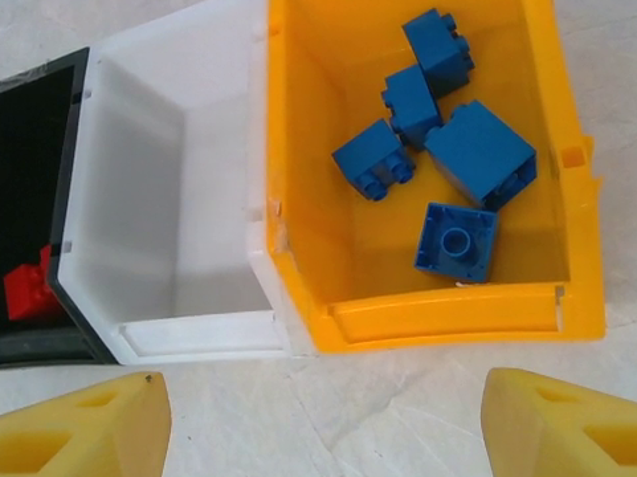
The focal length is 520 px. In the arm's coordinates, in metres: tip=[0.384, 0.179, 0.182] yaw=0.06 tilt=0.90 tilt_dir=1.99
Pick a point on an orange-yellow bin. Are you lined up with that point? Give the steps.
Orange-yellow bin: pixel (454, 319)
Where the gripper would land if it went straight down: (472, 397)
Error right in the picture: about 0.002 m
Error up in the picture: about 0.030 m
Picture right, in the arm's axes = (cos(yaw), sin(yaw)) = (cos(0.06), sin(0.06)) = (0.998, 0.060)
Picture up, in the arm's axes = (-sin(yaw), cos(yaw)) = (-0.060, 0.998)
Move = error right * picture right + error up * picture up = 0.002 * (0.998, 0.060) + 0.030 * (-0.060, 0.998) = (0.000, 0.030) m
Goal = tip + move = (0.384, 0.179) + (0.000, 0.030) = (0.384, 0.209) m
Distance to move = sqrt(0.000^2 + 0.030^2) = 0.030 m
Lined up (within 0.02 m)? 0.030 >= 0.02, so no
